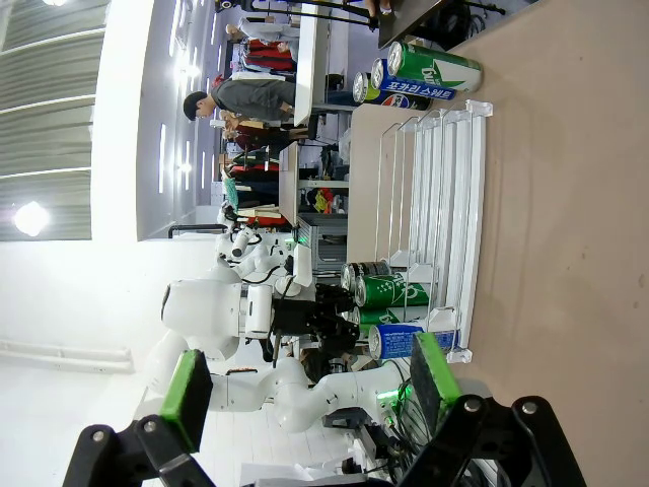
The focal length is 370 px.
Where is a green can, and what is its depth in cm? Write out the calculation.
Position in the image: (377, 291)
Edge pixels: (391, 275), (393, 305)
Apparent span = √((393 − 391)² + (305 − 275)²) = 30 px
True span ≈ 5.0 cm
Distance from the camera = focal length × true span ÷ apparent span = 370 × 5.0 ÷ 30 = 61.7 cm
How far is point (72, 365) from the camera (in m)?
3.659
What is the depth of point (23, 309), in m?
3.535
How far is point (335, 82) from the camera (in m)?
3.834
